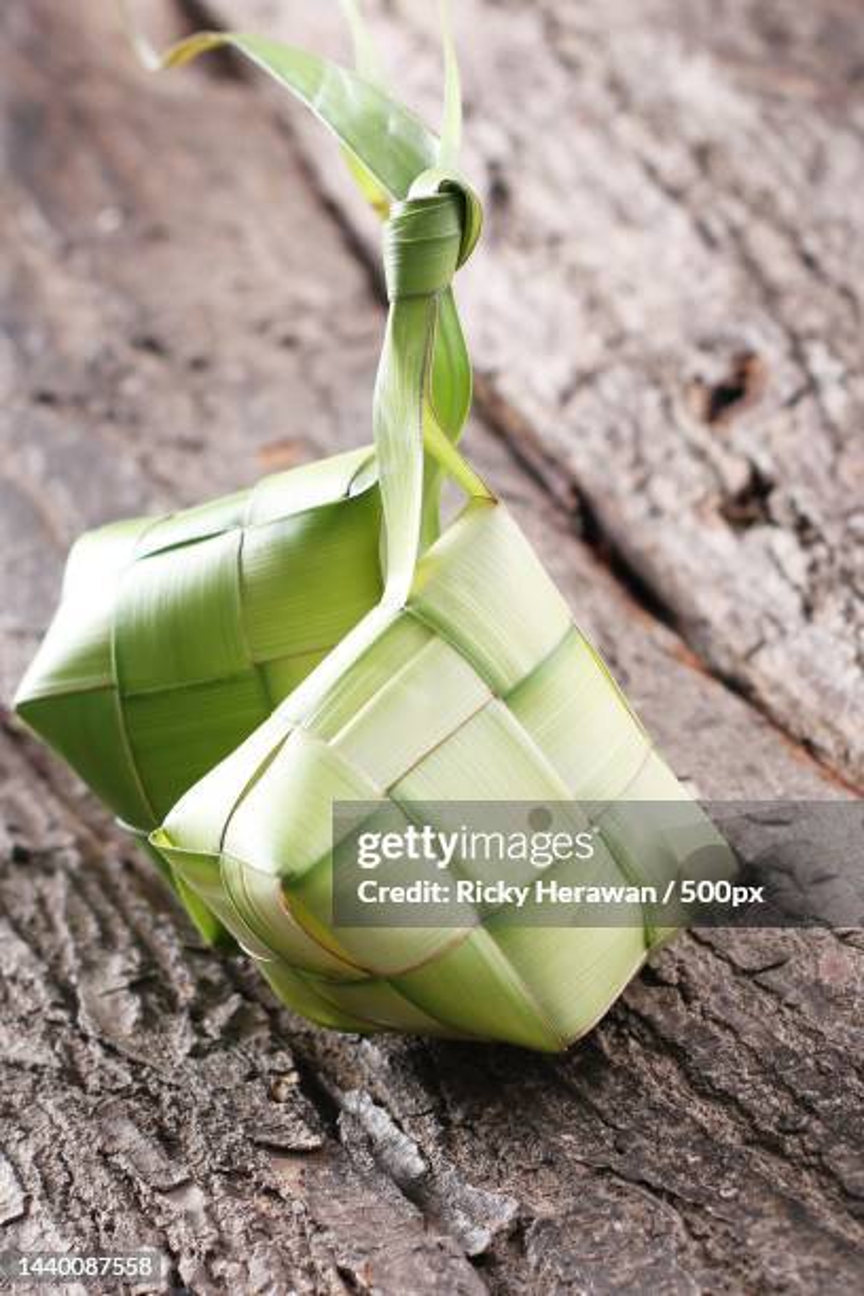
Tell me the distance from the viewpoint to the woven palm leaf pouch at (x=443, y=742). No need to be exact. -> 381 mm
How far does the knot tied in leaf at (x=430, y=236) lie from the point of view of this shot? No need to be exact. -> 386 mm
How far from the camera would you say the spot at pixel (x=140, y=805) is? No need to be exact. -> 438 mm
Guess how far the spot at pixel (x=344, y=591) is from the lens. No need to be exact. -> 416 mm
